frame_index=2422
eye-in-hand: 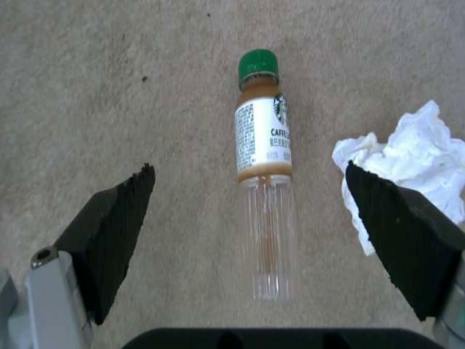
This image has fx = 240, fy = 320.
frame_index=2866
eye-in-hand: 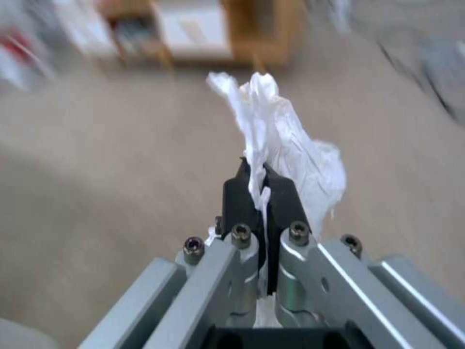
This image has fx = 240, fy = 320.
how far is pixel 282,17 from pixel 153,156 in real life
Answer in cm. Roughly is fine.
71 cm
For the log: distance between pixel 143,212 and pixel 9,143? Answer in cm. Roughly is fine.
126 cm
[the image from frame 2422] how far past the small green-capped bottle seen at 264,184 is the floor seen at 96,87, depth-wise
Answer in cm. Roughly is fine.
7 cm
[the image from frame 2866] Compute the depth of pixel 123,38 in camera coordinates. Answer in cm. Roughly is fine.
161 cm
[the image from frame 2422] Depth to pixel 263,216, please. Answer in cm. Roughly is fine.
23 cm
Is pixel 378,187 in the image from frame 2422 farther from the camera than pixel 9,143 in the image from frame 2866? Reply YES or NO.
NO
